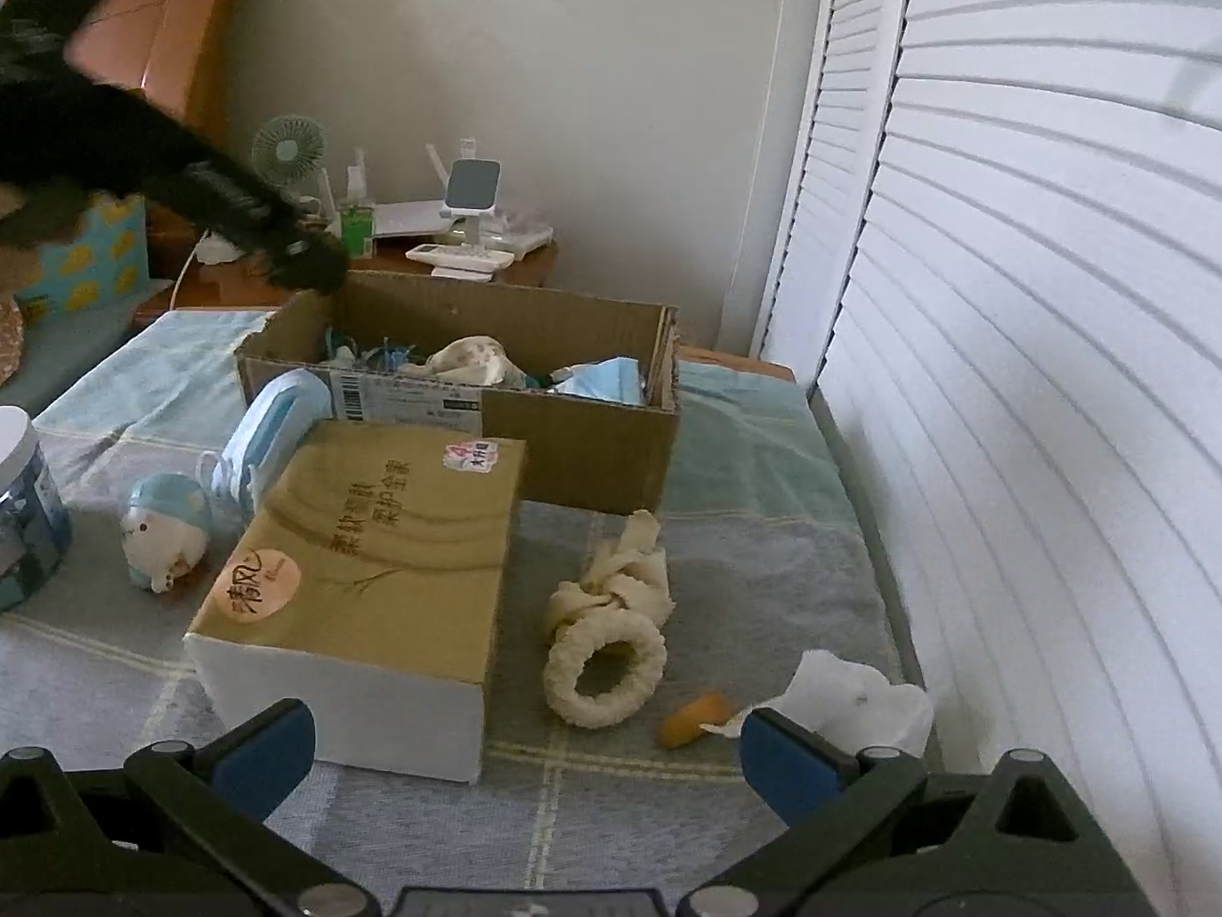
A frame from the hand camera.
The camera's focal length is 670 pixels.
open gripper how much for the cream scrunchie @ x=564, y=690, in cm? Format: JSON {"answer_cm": 4.5}
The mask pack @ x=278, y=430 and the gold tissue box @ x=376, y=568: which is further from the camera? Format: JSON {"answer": "mask pack"}
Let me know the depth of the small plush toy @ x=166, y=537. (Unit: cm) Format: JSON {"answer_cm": 26.1}
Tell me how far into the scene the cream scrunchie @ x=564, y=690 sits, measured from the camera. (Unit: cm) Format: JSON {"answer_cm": 23.3}
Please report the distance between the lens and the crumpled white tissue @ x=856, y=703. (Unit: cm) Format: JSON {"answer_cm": 21.6}
